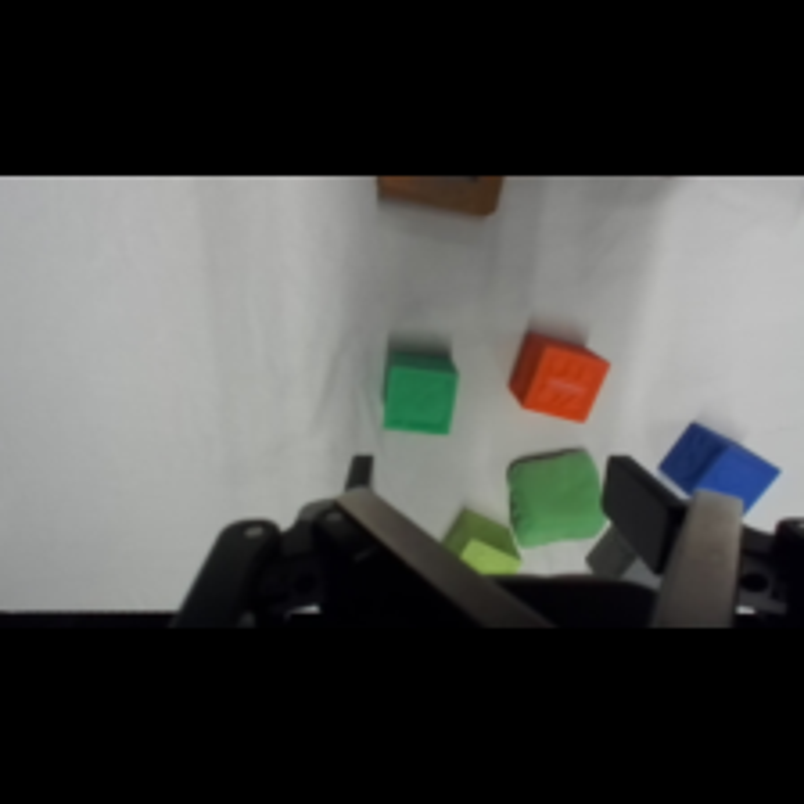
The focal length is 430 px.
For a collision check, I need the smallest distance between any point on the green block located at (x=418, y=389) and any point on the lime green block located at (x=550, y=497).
roughly 9.1 centimeters
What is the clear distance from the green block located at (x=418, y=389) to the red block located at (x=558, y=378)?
roughly 5.2 centimeters
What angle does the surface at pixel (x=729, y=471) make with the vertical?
roughly 85°
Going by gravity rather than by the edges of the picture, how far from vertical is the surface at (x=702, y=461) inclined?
roughly 5°
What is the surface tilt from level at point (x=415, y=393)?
roughly 1°
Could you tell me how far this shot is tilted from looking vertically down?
roughly 19°
